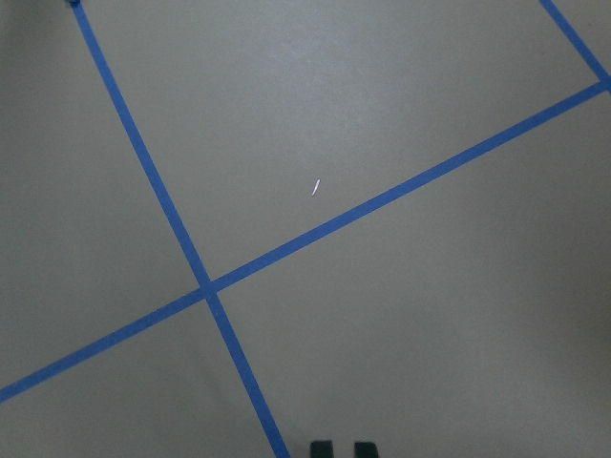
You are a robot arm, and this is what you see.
- How far off is the spot at pixel (166, 78) from whoever took this picture? I need it in centimetres. A rough figure will do.
- 41 centimeters.
- What is the distance between the camera and the spot at pixel (564, 158)? I need it in centimetres. A rough figure will do.
- 37 centimeters.
- Say which is more distant from the camera: the spot at pixel (83, 193) or the spot at pixel (388, 396).
- The spot at pixel (83, 193).
